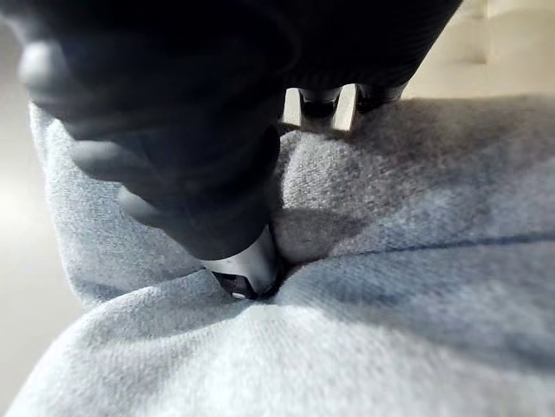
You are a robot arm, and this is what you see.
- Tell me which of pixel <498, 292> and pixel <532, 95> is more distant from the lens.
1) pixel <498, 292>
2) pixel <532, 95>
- 2)
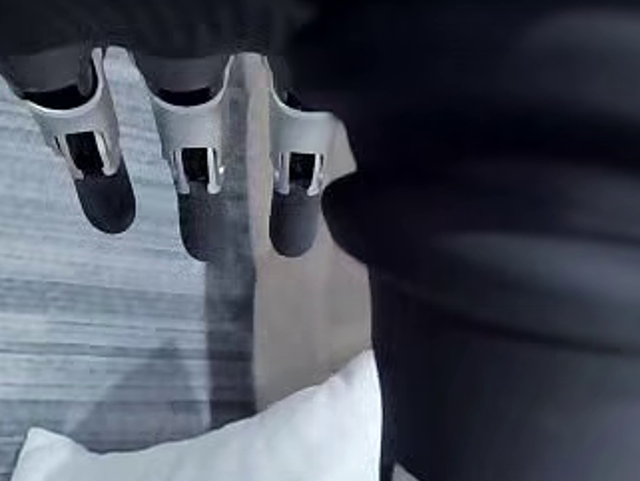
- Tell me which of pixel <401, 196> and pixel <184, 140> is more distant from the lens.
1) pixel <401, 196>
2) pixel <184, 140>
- 2)
